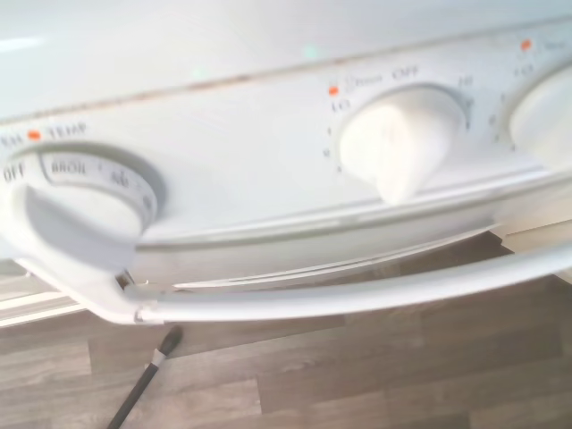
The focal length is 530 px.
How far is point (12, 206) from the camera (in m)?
0.184
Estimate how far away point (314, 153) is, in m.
0.222
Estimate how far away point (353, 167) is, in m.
0.223
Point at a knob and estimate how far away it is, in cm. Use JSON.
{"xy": [398, 140], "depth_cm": 20.0}
